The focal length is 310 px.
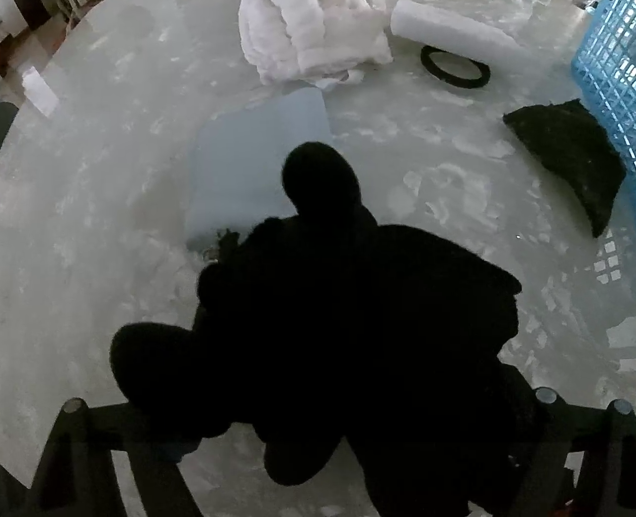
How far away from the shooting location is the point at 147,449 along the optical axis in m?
0.058

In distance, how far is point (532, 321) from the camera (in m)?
0.115

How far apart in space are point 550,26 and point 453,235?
12.61 inches

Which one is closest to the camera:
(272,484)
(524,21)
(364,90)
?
(272,484)

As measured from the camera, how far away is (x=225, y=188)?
0.137 meters

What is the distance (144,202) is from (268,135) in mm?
73

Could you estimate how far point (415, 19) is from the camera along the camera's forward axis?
13.5 cm

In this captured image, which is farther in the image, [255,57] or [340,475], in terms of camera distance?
[255,57]

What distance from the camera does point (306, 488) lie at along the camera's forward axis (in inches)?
4.04

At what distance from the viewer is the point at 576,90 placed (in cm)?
15.7

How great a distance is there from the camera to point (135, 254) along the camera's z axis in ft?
0.430

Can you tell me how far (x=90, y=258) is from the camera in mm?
132

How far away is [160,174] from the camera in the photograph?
0.142 m

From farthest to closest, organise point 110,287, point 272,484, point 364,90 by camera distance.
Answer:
point 364,90 → point 110,287 → point 272,484

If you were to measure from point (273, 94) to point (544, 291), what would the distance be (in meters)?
0.177

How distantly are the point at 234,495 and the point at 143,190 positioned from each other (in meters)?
0.154

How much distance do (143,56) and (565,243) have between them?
1.048 ft

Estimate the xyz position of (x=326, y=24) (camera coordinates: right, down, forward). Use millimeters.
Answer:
(2, -141, 145)

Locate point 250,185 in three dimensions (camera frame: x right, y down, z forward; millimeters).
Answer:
(-32, -33, 137)

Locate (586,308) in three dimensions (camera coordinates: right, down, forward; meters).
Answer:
(0.141, 0.029, 0.114)

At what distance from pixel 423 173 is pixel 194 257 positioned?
11.3cm

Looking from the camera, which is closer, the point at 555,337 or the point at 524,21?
the point at 555,337

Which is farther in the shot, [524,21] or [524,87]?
[524,21]
